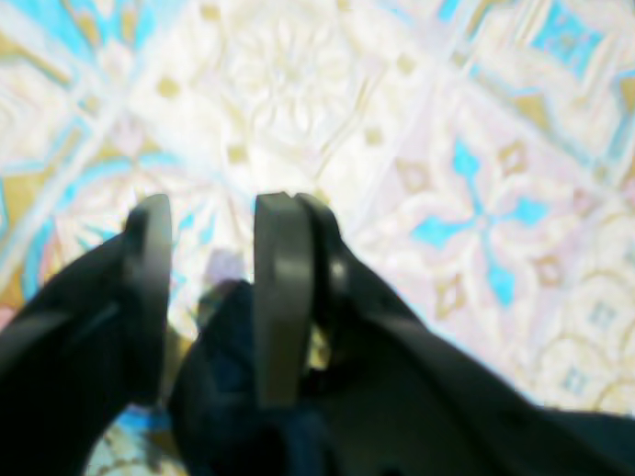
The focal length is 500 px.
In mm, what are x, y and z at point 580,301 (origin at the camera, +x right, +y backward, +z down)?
(99, -212, 25)

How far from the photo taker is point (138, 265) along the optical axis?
8.7 centimetres

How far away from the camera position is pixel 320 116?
0.620ft

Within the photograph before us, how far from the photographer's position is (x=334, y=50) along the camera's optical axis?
0.642 feet

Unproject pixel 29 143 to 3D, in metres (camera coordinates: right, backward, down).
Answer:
(-0.094, -0.151, -0.031)

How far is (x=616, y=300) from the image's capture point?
8.58 inches

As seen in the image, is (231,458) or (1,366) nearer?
(1,366)

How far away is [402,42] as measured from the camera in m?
0.206

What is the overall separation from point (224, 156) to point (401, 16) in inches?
3.67

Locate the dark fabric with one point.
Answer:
(231,352)

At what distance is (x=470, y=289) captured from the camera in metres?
0.197

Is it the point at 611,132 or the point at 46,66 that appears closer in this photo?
the point at 46,66

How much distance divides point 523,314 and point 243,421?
114 millimetres

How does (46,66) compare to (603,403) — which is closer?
(46,66)

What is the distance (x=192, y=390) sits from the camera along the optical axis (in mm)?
153

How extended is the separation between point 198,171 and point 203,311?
0.158 ft

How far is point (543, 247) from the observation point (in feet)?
0.691

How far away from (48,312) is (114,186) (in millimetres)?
92
